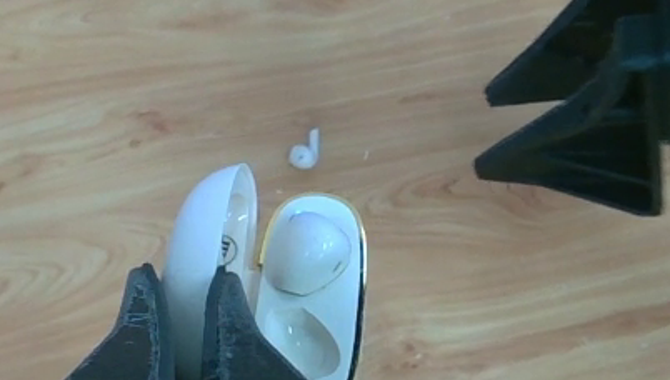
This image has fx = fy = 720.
[INFO] measured depth of the point at (439, 14): 0.547 m
[INFO] the point at (12, 347) depth value: 0.418 m
[INFO] the point at (280, 227) depth estimate: 0.157 m
[INFO] the point at (439, 14) → the point at (277, 84) length: 0.132 m
[INFO] the point at (135, 0) camera distance: 0.514 m
